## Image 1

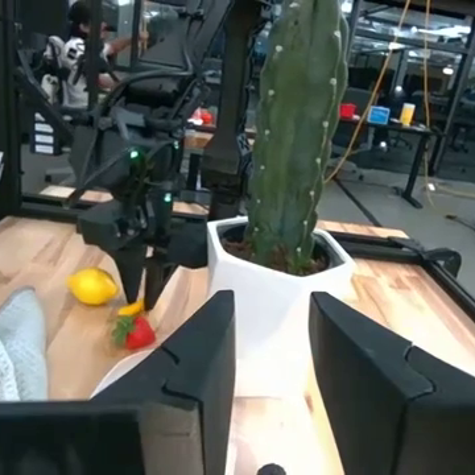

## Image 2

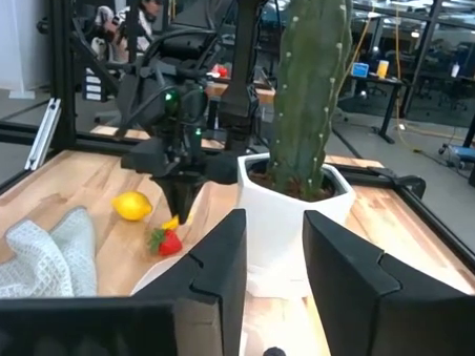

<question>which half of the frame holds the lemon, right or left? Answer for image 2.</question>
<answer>left</answer>
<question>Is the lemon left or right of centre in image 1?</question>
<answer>left</answer>
